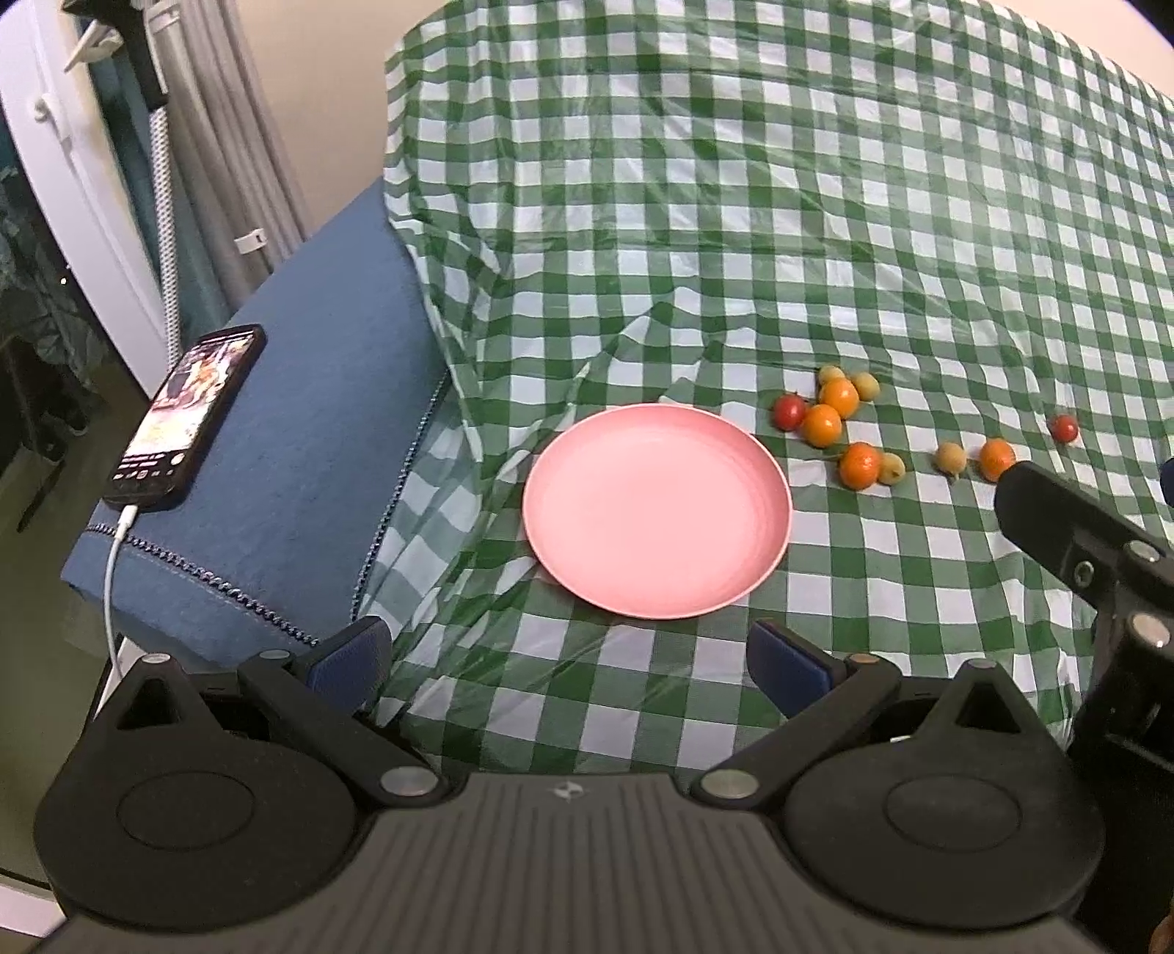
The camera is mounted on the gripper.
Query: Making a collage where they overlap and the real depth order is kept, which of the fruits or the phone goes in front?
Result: the phone
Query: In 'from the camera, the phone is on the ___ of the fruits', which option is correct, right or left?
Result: left
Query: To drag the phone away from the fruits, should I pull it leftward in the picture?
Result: yes
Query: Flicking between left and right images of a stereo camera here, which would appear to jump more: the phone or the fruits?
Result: the phone
